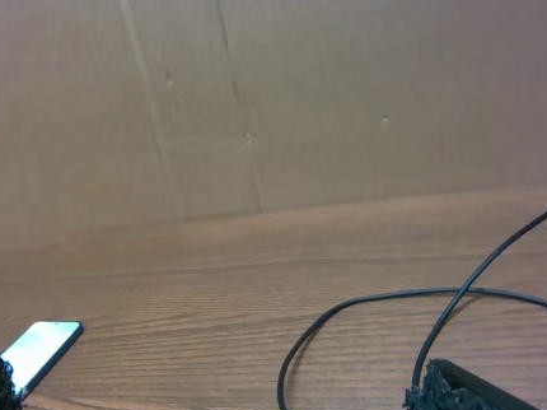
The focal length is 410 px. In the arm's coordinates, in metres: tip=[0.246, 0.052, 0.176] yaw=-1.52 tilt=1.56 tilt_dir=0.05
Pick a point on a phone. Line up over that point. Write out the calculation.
Phone: pixel (45, 346)
Where the gripper would land: below the image
Offset right in the image: about -0.243 m
Offset up in the image: about 0.275 m
Image right, in the arm's axes = (cos(yaw), sin(yaw)) = (cos(-1.52), sin(-1.52)) = (0.051, -0.999)
Image up, in the arm's axes = (-sin(yaw), cos(yaw)) = (0.999, 0.051)
Move = offset right * image right + offset up * image up = -0.243 * (0.051, -0.999) + 0.275 * (0.999, 0.051) = (0.262, 0.257) m
New position = tip + move = (0.246, 0.052) + (0.262, 0.257) = (0.508, 0.309) m
Length of the move = sqrt(0.262^2 + 0.257^2) = 0.367 m
Lined up already (within 0.02 m)? 0.367 >= 0.02, so no
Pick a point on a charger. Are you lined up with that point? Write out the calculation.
Charger: pixel (379, 297)
Where the gripper would land: below the image
Offset right in the image: about 0.109 m
Offset up in the image: about 0.262 m
Image right, in the arm's axes = (cos(yaw), sin(yaw)) = (cos(-1.52), sin(-1.52)) = (0.051, -0.999)
Image up, in the arm's axes = (-sin(yaw), cos(yaw)) = (0.999, 0.051)
Move = offset right * image right + offset up * image up = 0.109 * (0.051, -0.999) + 0.262 * (0.999, 0.051) = (0.267, -0.096) m
New position = tip + move = (0.246, 0.052) + (0.267, -0.096) = (0.513, -0.044) m
Length of the move = sqrt(0.267^2 + (-0.096)^2) = 0.284 m
Lined up (within 0.02 m)? 0.284 >= 0.02, so no
